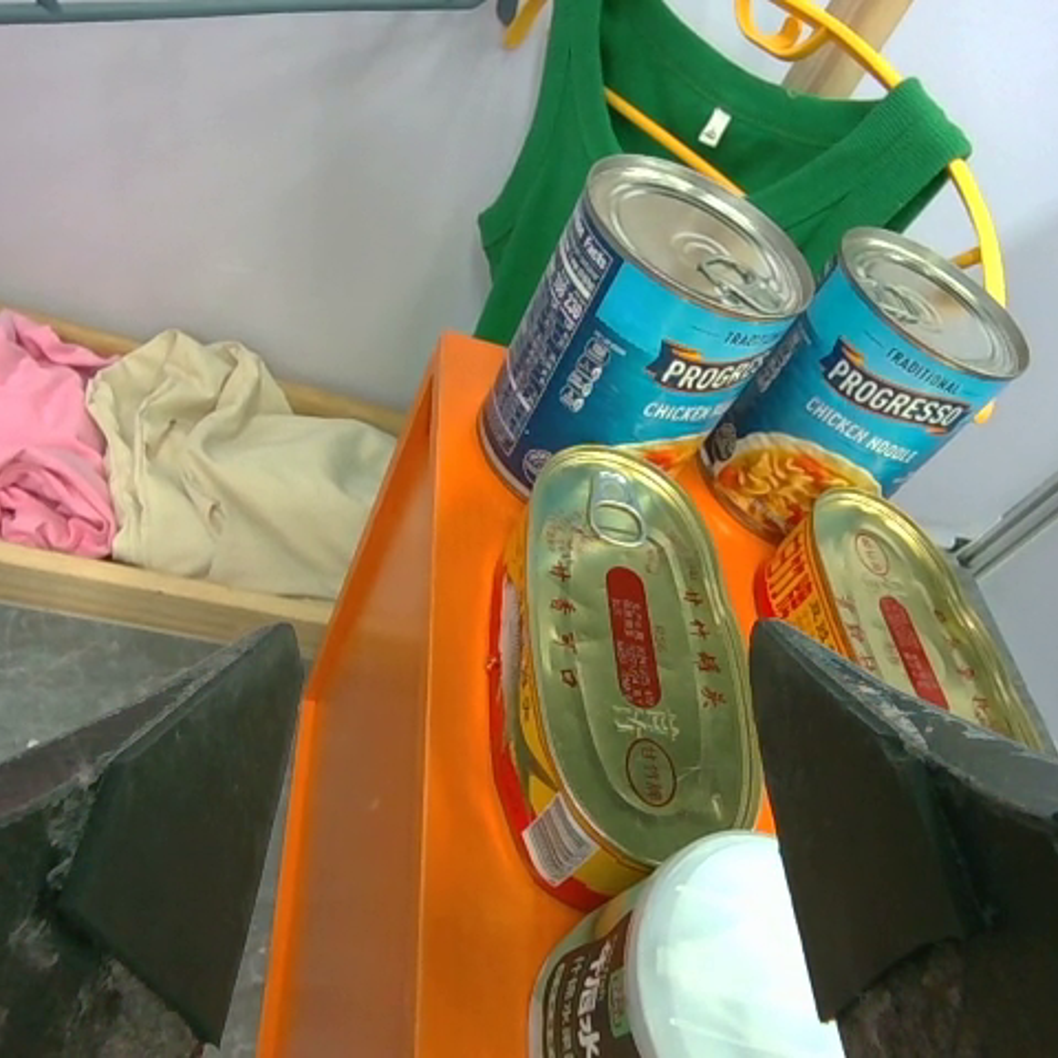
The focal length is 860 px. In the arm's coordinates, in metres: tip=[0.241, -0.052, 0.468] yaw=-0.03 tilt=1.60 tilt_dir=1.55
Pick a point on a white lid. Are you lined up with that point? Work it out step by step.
White lid: pixel (719, 975)
Going straight down, the gripper lands at: (410, 800)
Gap right in the image: about 0.058 m
Gap up in the image: about -0.039 m
Image right, in the arm's axes = (cos(yaw), sin(yaw)) = (cos(-0.03), sin(-0.03)) = (1.000, -0.030)
Image up, in the arm's axes = (-sin(yaw), cos(yaw)) = (0.030, 1.000)
Move = gap right * image right + gap up * image up = 0.058 * (1.000, -0.030) + (-0.039) * (0.030, 1.000) = (0.057, -0.041) m
Goal = tip + move = (0.241, -0.052) + (0.057, -0.041) = (0.298, -0.093) m
Distance to move = sqrt(0.057^2 + (-0.041)^2) = 0.070 m
Lined up (within 0.02 m)? 0.070 >= 0.02, so no
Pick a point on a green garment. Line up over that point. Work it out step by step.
Green garment: pixel (832, 166)
Going straight down, the gripper lands at: (410, 800)
Gap right in the image: about 0.152 m
Gap up in the image: about 0.295 m
Image right, in the arm's axes = (cos(yaw), sin(yaw)) = (cos(-0.03), sin(-0.03)) = (1.000, -0.030)
Image up, in the arm's axes = (-sin(yaw), cos(yaw)) = (0.030, 1.000)
Move = gap right * image right + gap up * image up = 0.152 * (1.000, -0.030) + 0.295 * (0.030, 1.000) = (0.161, 0.290) m
Goal = tip + move = (0.241, -0.052) + (0.161, 0.290) = (0.402, 0.238) m
Distance to move = sqrt(0.161^2 + 0.290^2) = 0.332 m
Lined up before the move (within 0.02 m)? 0.332 >= 0.02, so no
